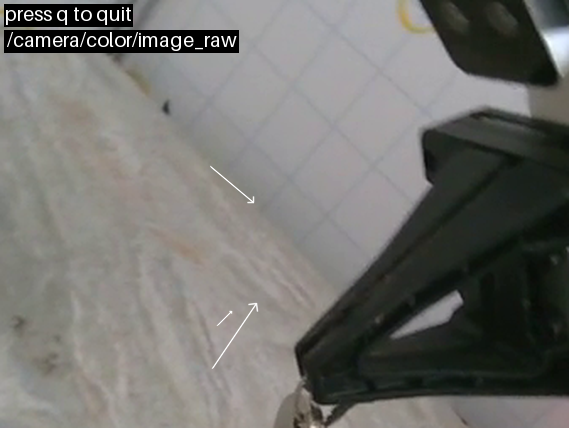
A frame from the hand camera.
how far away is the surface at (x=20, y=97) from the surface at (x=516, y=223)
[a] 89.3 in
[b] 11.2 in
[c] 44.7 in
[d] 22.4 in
[d] 22.4 in
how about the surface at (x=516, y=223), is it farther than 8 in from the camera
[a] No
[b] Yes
[a] No
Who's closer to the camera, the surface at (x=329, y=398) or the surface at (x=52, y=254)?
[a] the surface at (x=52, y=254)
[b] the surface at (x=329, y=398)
[b] the surface at (x=329, y=398)
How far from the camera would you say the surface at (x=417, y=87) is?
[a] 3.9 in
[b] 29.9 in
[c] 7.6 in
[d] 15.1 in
[b] 29.9 in
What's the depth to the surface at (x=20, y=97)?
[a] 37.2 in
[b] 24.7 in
[b] 24.7 in
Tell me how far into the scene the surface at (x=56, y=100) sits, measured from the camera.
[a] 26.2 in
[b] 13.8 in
[a] 26.2 in
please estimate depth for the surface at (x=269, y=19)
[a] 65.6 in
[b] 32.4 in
[b] 32.4 in
